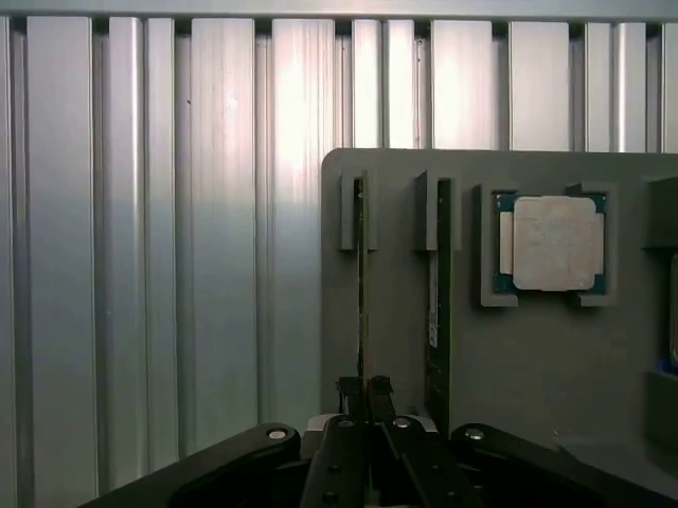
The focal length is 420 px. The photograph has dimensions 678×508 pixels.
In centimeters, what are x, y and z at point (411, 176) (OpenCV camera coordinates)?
(3.6, -4.0, 20.1)

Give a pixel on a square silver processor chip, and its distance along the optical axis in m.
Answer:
[553, 245], 0.189 m

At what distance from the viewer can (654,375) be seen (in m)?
0.199

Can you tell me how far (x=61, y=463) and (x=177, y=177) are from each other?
0.153 metres

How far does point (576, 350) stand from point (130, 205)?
0.230 m

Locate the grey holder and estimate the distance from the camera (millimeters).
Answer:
(396, 349), 200 millimeters

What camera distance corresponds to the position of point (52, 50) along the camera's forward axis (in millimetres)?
203

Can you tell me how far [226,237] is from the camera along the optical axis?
205 millimetres

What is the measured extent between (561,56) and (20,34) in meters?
0.271

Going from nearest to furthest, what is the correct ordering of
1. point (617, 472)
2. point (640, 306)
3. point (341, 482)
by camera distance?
point (341, 482)
point (617, 472)
point (640, 306)

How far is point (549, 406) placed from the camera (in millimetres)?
202

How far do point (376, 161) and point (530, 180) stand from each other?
7.5 centimetres

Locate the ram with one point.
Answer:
(363,307)

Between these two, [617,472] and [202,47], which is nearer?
[617,472]

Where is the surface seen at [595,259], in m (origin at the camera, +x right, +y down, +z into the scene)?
(0.119, 0.000, 0.190)

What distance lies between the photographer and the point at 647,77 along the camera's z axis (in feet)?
0.699

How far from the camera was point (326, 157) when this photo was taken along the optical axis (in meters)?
0.202

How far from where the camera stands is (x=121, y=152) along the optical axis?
204 millimetres

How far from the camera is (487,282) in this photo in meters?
0.191

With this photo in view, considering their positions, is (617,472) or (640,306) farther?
(640,306)
